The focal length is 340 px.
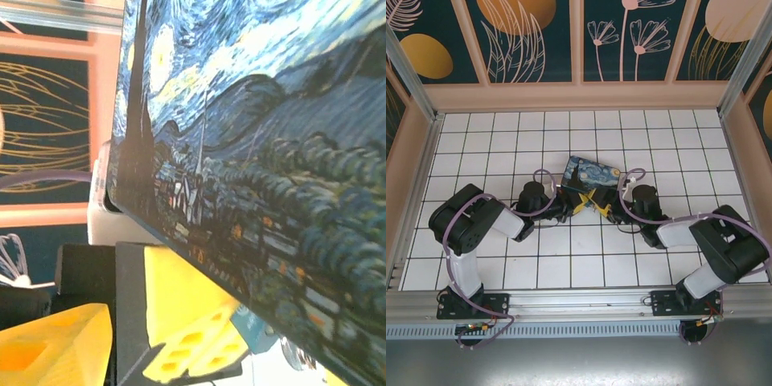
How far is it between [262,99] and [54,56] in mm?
769

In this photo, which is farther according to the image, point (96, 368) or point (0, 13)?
point (0, 13)

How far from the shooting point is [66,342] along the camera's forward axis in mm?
70

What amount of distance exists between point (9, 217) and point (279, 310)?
0.713 meters

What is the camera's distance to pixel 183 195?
0.339ft

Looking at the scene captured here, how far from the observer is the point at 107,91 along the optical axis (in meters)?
0.749

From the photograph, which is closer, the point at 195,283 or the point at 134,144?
the point at 195,283

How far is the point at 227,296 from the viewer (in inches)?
4.33

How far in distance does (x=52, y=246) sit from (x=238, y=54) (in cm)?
68.8

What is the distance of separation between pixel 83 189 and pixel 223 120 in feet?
2.204

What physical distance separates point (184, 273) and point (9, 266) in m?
0.658

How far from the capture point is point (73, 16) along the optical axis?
72.3cm

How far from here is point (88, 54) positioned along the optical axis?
29.42 inches

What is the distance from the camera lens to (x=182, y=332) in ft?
0.370

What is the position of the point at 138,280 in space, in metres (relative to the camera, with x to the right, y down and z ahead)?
(-0.020, 0.033, 0.130)

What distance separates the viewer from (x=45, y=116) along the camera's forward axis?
71.1 cm

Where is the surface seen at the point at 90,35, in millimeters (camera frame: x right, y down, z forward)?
(-223, -343, 751)

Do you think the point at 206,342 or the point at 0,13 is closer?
the point at 206,342

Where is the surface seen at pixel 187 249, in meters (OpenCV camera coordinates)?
(-0.001, 0.017, 0.101)

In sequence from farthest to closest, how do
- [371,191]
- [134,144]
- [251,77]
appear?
[134,144]
[251,77]
[371,191]

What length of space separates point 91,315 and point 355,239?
0.204 feet

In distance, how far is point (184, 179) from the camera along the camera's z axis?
0.338ft

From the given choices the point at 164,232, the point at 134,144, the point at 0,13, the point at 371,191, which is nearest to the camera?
the point at 371,191
